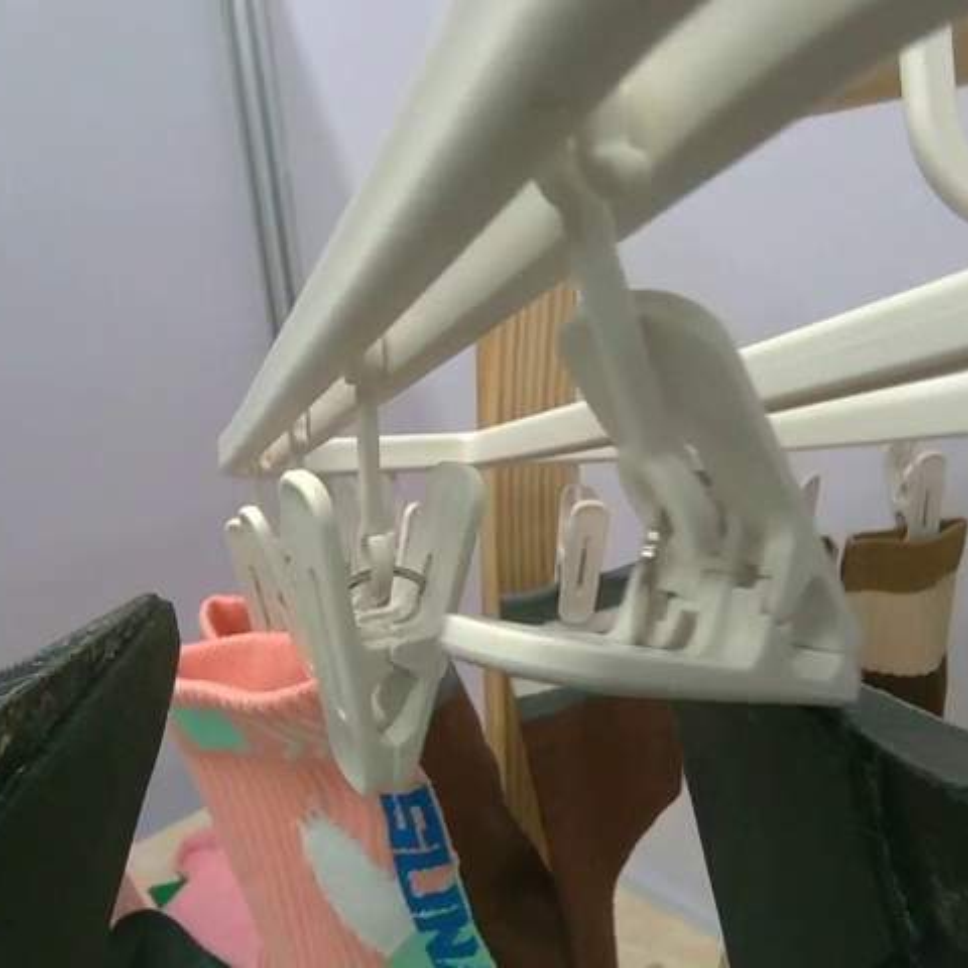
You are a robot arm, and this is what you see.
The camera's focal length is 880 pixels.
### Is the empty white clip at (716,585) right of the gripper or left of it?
Right

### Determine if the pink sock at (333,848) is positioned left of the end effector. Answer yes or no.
Yes

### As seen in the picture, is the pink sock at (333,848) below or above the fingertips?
Below

